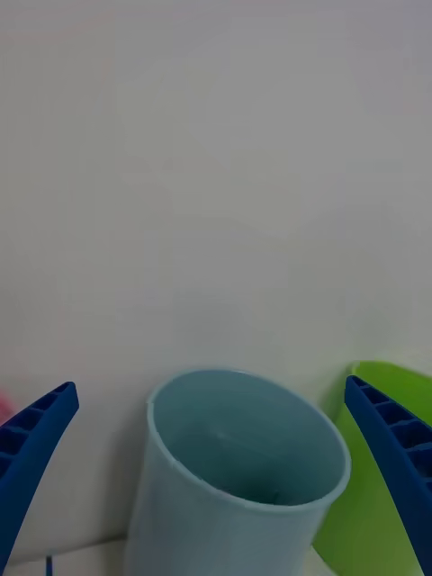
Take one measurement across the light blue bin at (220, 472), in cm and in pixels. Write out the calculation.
Physical size ≈ 14.1 cm
Opposite edges: (143, 468), (336, 496)
Size in pixels = √((336 − 143)² + (496 − 468)²) = 195 px
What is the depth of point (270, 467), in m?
0.360
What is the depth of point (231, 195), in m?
0.316
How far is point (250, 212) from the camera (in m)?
0.329
